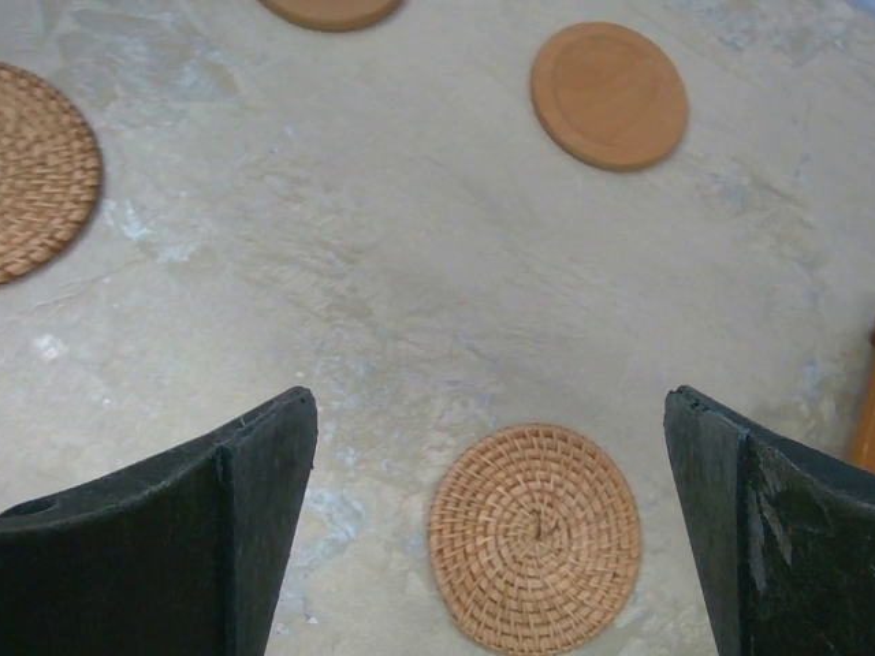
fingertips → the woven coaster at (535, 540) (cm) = 13.6
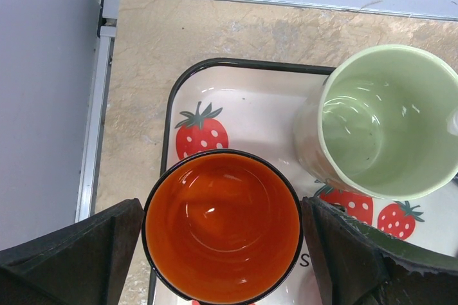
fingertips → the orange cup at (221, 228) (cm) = 4.0
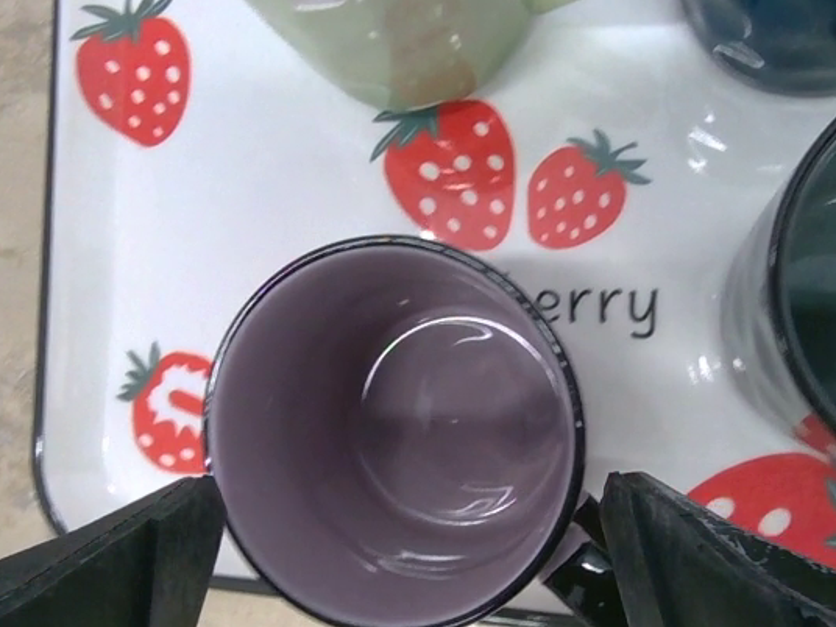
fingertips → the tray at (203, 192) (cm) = 16.9
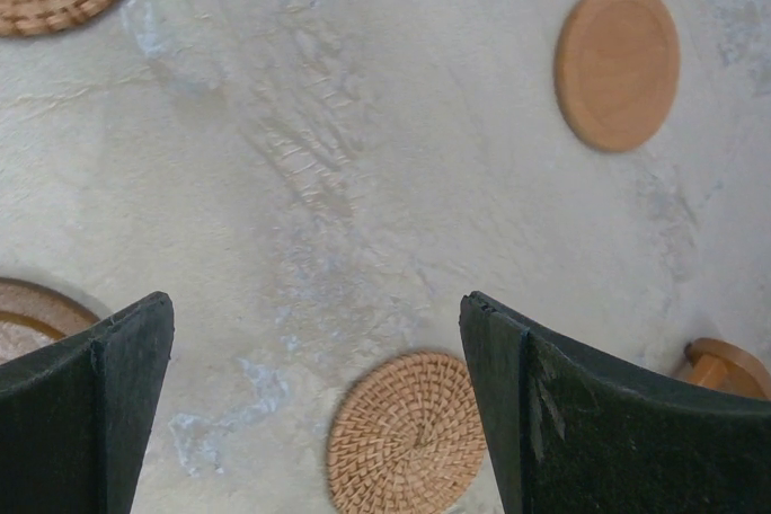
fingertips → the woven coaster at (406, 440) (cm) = 14.1
